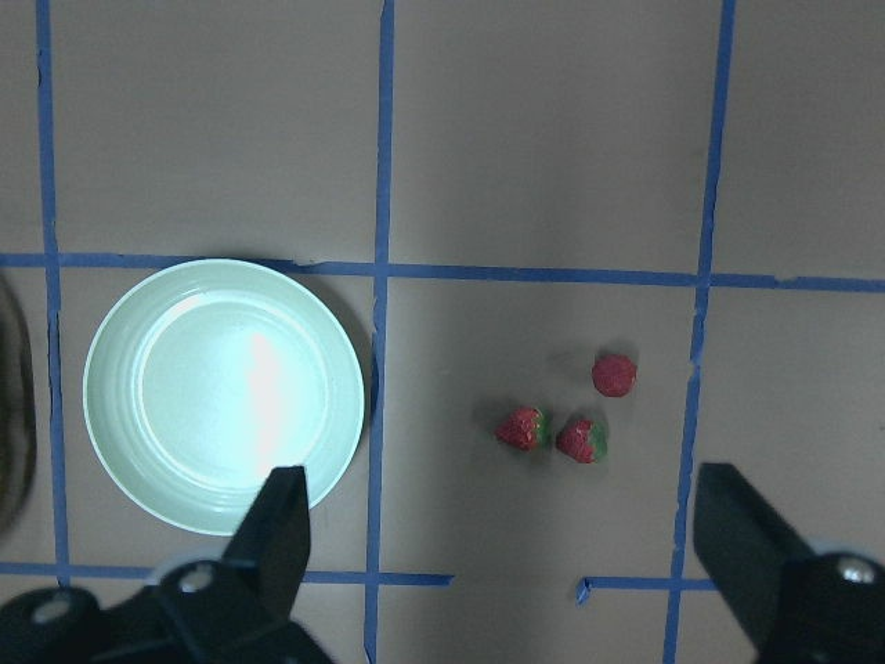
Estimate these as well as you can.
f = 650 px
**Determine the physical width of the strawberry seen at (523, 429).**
Looks like 0.031 m.

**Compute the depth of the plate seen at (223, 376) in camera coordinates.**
I'd estimate 0.471 m.

